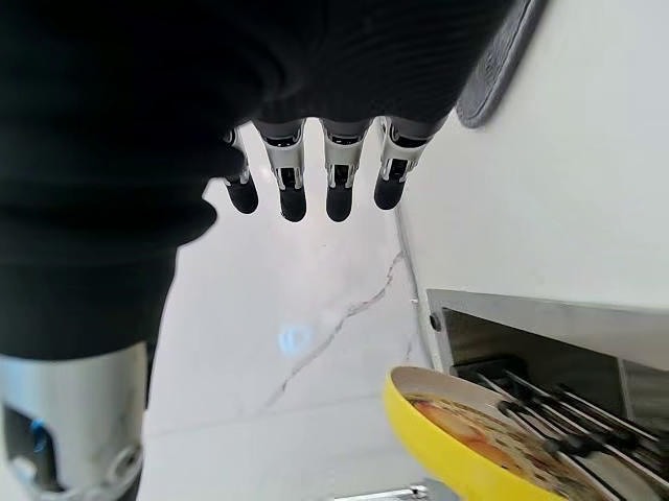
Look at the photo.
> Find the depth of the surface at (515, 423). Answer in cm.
approx. 25.0 cm
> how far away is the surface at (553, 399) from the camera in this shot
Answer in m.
approx. 0.256 m
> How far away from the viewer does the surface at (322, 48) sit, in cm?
approx. 6.4 cm
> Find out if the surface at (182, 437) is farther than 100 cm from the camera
nope
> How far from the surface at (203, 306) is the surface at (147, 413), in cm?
approx. 23.9 cm
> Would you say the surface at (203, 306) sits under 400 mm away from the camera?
nope
